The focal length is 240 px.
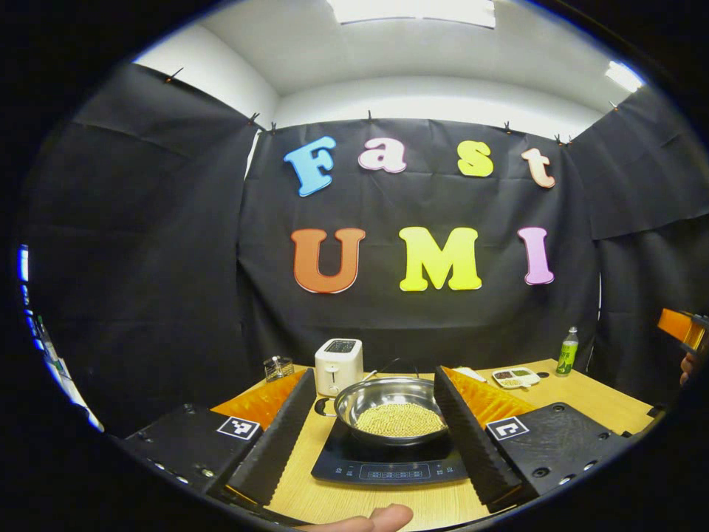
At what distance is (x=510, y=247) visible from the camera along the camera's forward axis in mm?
945

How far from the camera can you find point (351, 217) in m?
1.073

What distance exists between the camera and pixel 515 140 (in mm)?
1028

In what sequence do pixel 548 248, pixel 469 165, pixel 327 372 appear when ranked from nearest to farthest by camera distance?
pixel 327 372 → pixel 548 248 → pixel 469 165

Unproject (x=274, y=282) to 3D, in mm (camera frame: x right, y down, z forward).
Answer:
(-373, 86, 1050)

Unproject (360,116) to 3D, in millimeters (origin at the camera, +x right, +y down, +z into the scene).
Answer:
(3, -1052, 1191)

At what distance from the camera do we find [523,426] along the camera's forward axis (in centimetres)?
5.0

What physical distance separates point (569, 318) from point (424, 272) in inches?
34.45

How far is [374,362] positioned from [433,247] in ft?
2.088

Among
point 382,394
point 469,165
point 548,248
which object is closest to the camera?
point 382,394

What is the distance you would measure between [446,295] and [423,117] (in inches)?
49.49

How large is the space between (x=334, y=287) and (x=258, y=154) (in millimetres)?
965

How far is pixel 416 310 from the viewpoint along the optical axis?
962 mm

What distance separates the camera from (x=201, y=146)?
808 mm

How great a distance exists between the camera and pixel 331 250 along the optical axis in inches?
41.53

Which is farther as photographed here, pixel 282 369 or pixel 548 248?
pixel 548 248

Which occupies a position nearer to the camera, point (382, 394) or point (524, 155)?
point (382, 394)

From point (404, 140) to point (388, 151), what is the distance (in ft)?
0.434

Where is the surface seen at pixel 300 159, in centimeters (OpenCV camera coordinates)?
(-30.9, -64.9, 114.3)

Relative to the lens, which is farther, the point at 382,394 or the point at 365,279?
the point at 365,279

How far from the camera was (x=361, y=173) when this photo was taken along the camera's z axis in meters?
1.098

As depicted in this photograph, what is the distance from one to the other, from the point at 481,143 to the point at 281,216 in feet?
3.962

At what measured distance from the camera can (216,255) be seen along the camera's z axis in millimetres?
925
